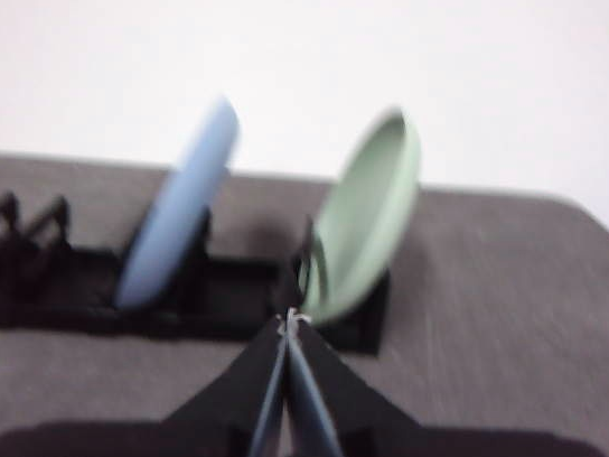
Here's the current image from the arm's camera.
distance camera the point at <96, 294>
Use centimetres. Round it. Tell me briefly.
46 centimetres, roughly.
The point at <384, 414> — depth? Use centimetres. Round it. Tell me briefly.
Roughly 8 centimetres.
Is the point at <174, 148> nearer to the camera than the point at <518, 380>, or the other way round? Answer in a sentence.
It's the point at <518, 380>.
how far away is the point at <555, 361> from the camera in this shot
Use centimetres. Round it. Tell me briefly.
Roughly 44 centimetres from the viewpoint.
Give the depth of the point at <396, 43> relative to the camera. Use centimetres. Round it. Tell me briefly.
71 centimetres, roughly.
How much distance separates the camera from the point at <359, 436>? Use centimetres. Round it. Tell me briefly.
6 centimetres from the camera.
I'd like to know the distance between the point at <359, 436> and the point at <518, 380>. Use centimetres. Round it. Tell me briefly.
Around 40 centimetres, point to point.
